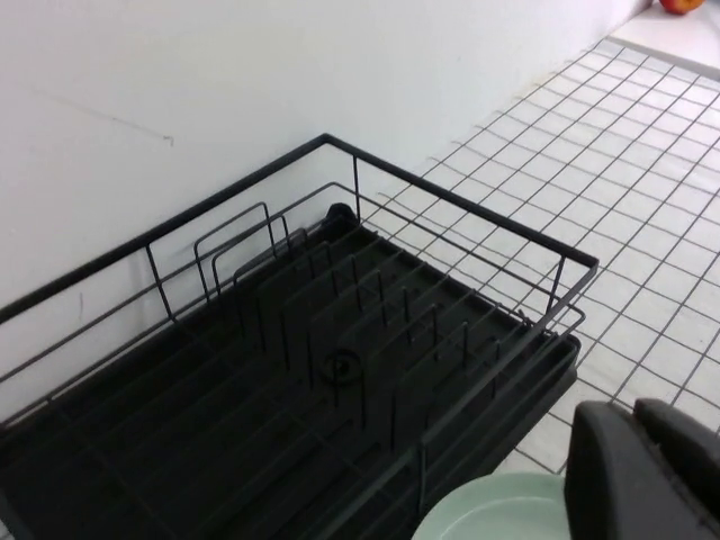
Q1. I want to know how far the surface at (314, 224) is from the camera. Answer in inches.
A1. Its depth is about 28.6 inches.

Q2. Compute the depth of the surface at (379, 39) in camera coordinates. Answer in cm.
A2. About 67.6 centimetres from the camera.

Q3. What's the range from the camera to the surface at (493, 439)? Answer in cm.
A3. The depth is 53.8 centimetres.

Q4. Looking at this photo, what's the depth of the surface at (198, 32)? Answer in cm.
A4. Maybe 51.4 centimetres.

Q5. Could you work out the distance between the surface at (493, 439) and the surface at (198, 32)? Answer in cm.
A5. Straight line: 38.4 centimetres.

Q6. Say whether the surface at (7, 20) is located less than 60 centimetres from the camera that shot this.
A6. yes

